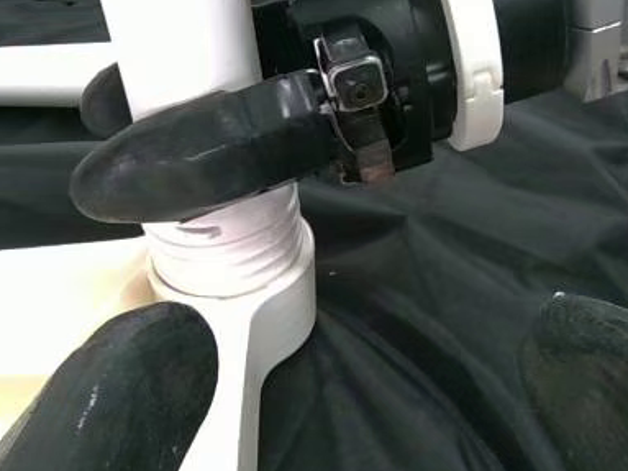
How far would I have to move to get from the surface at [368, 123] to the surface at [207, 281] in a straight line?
0.065 metres

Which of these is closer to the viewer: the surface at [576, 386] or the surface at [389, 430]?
the surface at [576, 386]

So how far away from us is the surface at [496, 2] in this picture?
0.170 metres

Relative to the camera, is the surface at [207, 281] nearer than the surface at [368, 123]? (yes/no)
no

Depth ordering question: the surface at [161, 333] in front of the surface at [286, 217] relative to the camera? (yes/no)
yes

